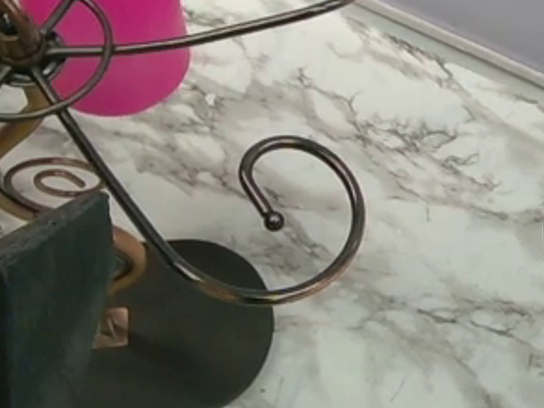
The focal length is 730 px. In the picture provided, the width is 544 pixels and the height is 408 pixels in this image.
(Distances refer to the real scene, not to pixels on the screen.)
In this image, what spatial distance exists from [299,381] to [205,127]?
0.215m

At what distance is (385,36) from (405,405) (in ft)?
1.071

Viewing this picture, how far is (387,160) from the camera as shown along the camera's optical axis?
60.4 cm

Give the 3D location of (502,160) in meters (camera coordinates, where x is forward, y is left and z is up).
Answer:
(0.611, -0.198, 0.037)

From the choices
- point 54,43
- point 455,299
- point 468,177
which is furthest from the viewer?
point 468,177

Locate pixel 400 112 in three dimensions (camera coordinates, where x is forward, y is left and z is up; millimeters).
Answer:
(626, -112, 80)

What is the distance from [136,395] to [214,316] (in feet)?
0.228

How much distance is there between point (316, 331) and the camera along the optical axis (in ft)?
1.770

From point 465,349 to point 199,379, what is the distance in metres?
0.191

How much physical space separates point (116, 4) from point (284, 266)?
27.0 cm

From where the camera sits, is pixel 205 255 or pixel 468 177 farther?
pixel 468 177

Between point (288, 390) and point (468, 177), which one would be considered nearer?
point (288, 390)

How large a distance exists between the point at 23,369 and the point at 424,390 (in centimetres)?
44.7

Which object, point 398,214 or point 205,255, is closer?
point 205,255

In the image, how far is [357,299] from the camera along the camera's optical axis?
55.1 centimetres

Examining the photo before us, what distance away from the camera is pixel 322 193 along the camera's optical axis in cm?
58.6

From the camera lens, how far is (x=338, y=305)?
548 millimetres

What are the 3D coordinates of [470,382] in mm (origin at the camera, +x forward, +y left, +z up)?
(530, -143, -128)

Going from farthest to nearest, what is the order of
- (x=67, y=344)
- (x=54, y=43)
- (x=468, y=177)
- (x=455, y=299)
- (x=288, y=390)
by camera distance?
(x=468, y=177)
(x=455, y=299)
(x=288, y=390)
(x=54, y=43)
(x=67, y=344)

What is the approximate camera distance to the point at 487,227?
0.584 meters

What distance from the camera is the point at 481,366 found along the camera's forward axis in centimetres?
53.5

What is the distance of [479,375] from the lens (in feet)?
1.745

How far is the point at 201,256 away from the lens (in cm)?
53.8
